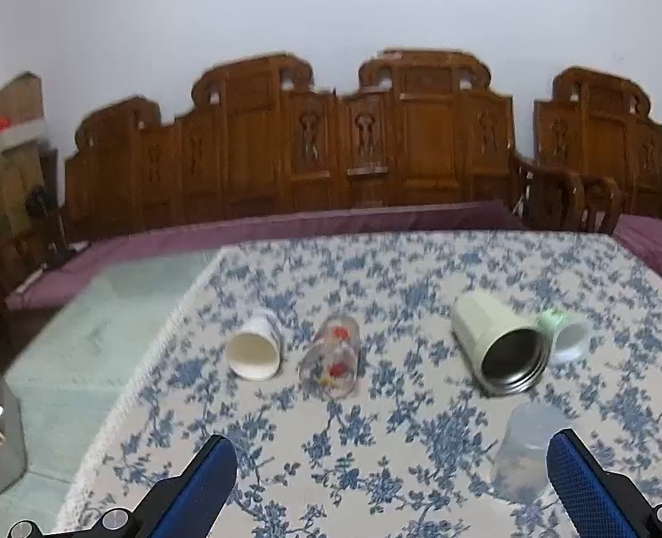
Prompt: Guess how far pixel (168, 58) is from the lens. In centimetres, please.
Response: Around 146.0 cm.

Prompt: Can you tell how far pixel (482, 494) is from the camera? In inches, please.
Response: It's roughly 11.3 in from the lens.

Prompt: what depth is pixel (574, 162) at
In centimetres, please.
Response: It's about 137.2 cm away.

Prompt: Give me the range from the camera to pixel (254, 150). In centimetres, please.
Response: Its depth is about 152.9 cm.

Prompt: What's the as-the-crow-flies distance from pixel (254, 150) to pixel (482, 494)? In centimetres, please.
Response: It's about 149.5 cm.

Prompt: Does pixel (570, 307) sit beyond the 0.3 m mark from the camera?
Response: yep

